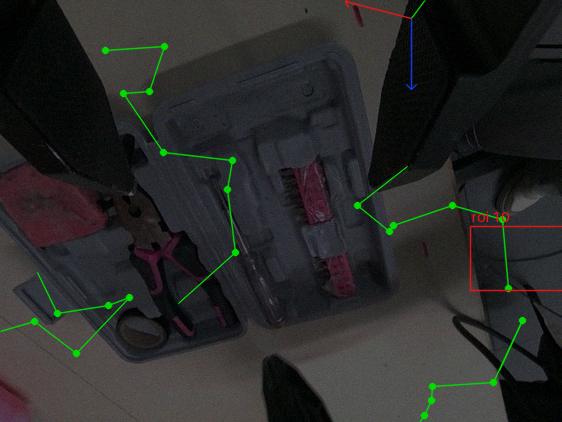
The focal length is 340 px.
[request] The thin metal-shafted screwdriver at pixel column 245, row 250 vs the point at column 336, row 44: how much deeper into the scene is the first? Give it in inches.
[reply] 3
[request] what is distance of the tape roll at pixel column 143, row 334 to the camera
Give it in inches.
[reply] 12
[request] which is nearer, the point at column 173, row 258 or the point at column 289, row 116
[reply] point at column 289, row 116
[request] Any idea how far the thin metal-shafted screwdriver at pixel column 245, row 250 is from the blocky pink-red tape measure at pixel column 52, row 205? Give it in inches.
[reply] 5
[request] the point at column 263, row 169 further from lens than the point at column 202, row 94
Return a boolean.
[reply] True
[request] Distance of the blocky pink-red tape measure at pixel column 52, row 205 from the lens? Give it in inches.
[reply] 9
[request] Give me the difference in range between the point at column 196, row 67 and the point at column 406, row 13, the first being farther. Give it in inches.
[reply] 5
